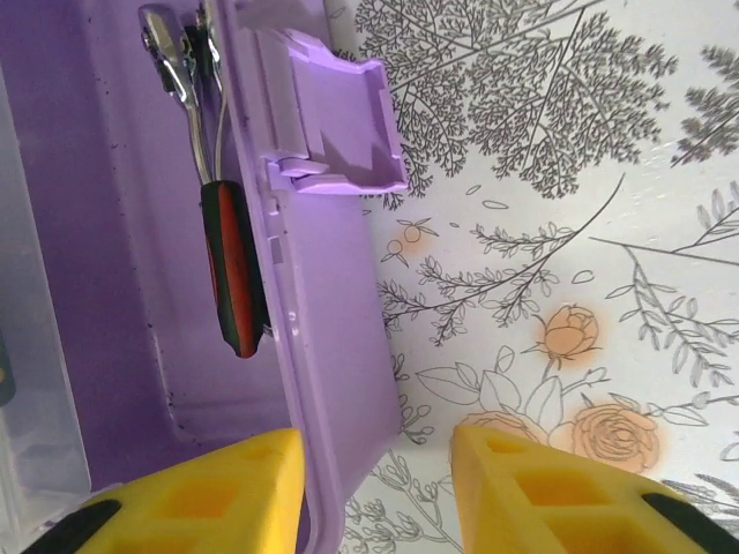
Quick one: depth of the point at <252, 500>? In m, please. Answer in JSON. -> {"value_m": 0.064}
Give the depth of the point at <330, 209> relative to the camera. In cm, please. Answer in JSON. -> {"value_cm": 14.9}
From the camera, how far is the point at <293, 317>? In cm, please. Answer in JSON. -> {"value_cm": 11.8}
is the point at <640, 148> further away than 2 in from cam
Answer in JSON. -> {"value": true}
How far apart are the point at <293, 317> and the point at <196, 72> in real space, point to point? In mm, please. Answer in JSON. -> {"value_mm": 129}
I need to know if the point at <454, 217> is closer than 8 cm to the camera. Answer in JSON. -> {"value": false}
